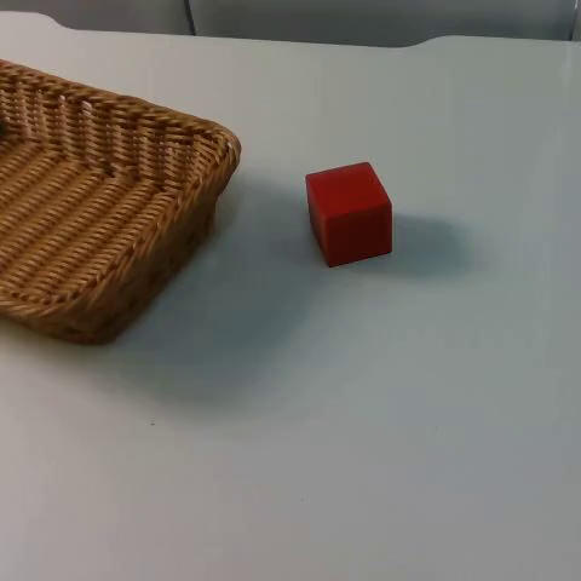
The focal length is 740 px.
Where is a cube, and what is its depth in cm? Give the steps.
Pixel: (351, 208)
Edge pixels: (339, 167), (362, 258)
Apparent size = sqrt((362 - 339)^2 + (258 - 167)^2) = 94 px
Physical size ≈ 6.8 cm
Depth = focal length * physical size / apparent size = 740 * 6.8 / 94 = 53.5 cm
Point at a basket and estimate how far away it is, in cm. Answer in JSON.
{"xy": [114, 180], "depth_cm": 58.2}
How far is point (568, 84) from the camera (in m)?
0.69
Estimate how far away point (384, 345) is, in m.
0.49
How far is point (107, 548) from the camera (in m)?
0.40
